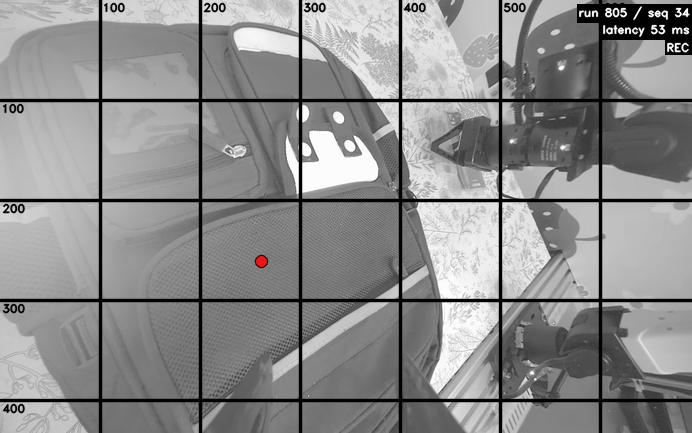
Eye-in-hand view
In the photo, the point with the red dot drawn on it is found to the left of the gripper.
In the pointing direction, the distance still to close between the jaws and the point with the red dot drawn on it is 0.085m.
